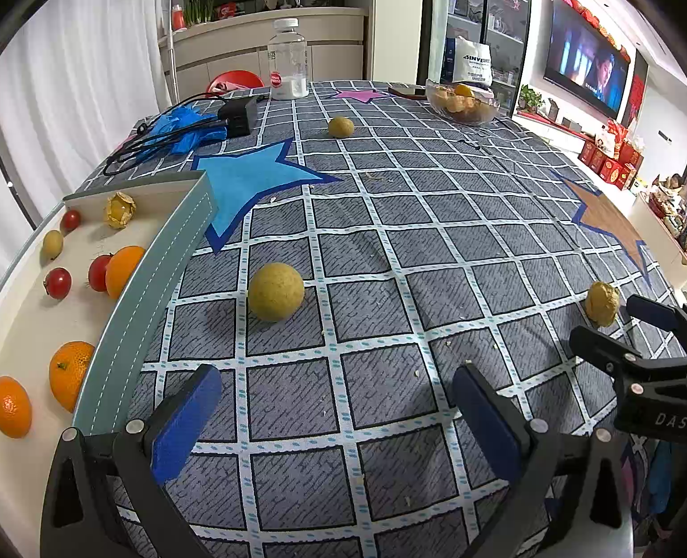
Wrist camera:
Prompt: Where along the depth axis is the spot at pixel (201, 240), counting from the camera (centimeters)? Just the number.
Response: 16.7

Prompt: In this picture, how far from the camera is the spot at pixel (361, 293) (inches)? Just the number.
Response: 5.5

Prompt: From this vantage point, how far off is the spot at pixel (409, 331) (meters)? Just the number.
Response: 0.126

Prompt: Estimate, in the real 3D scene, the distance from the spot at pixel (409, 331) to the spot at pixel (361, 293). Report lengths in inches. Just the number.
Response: 1.2

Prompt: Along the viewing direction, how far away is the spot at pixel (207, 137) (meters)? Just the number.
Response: 0.264

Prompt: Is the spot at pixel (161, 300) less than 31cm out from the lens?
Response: Yep.

